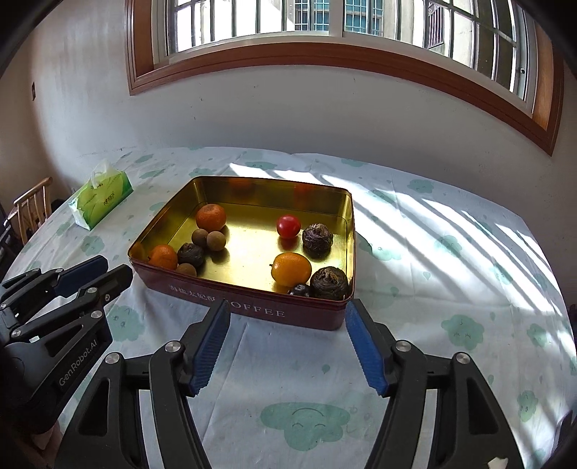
Would the horizontal pixel coordinate of the centre be larger than that of the wrinkled dark fruit located at (191, 254)?
=> yes
If the wrinkled dark fruit located at (191, 254) and the cherry tomato located at (287, 225) exchange spots in this image, where does the cherry tomato located at (287, 225) sit relative to the wrinkled dark fruit located at (191, 254), left or right?
=> left
